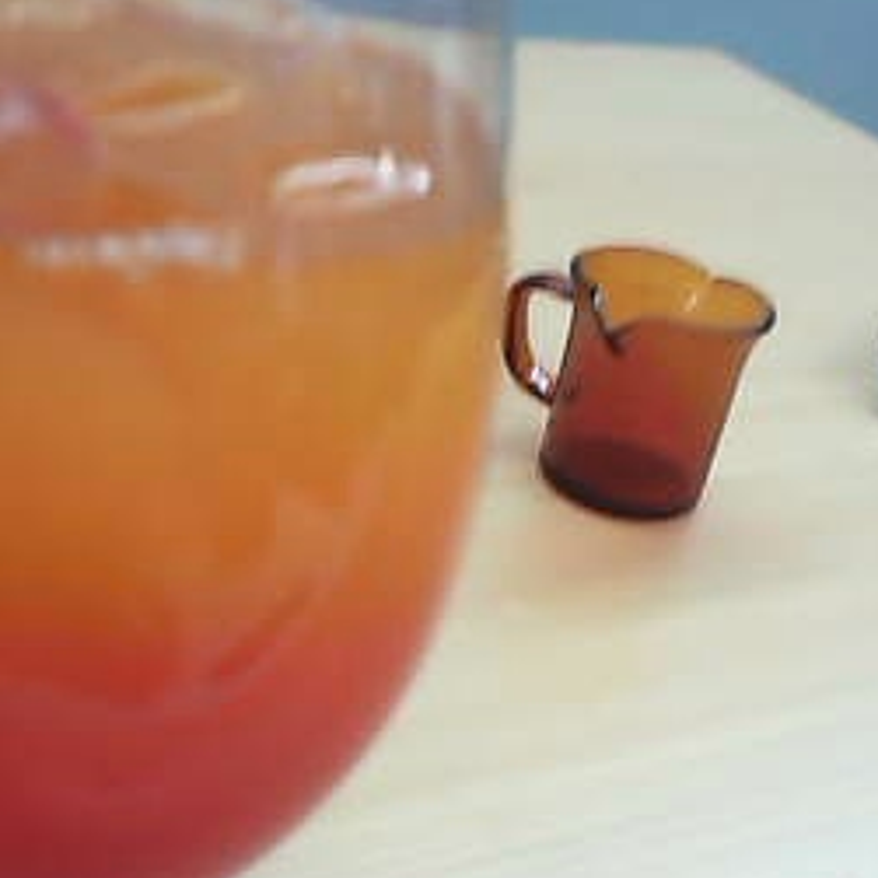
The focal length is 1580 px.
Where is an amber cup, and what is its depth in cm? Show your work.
Location: (634, 379)
Edge pixels: (562, 494), (666, 249)
Span in pixels = sqrt((666 - 562)^2 + (494 - 249)^2) = 266 px
Physical span ≈ 7.9 cm
Distance = focal length * physical span / span in pixels = 1580 * 7.9 / 266 = 46.9 cm
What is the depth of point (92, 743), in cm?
11.0
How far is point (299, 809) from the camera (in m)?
0.130
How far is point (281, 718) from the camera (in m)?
0.119
